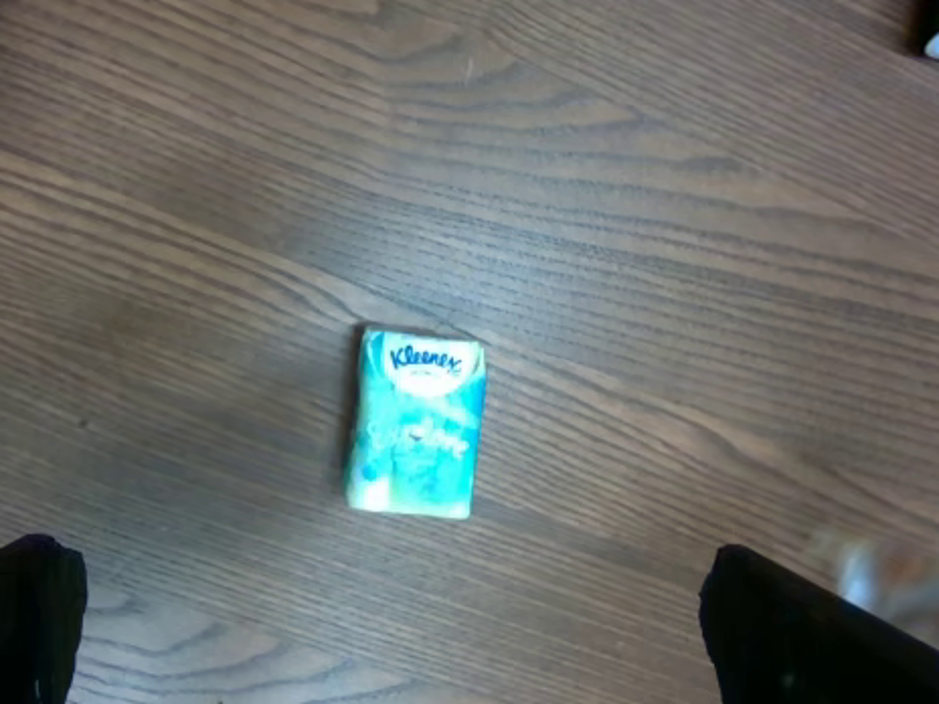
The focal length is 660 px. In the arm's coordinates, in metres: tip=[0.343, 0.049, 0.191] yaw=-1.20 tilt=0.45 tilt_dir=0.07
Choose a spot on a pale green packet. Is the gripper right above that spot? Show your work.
Pale green packet: at (413, 452)
Going straight down, the gripper lands at: (321, 405)
Offset right in the picture: about 0.036 m
Offset up in the picture: about -0.015 m
Picture right, in the arm's axes = (cos(yaw), sin(yaw)) = (cos(-1.20), sin(-1.20)) = (0.362, -0.932)
Picture up, in the arm's axes = (-sin(yaw), cos(yaw)) = (0.932, 0.362)
Move = offset right * picture right + offset up * picture up = 0.036 * (0.362, -0.932) + (-0.015) * (0.932, 0.362) = (-0.001, -0.039) m
New position = tip + move = (0.343, 0.049) + (-0.001, -0.039) = (0.342, 0.010) m
Distance to move = sqrt((-0.001)^2 + (-0.039)^2) = 0.039 m
Lined up (within 0.02 m)? 0.039 >= 0.02, so no
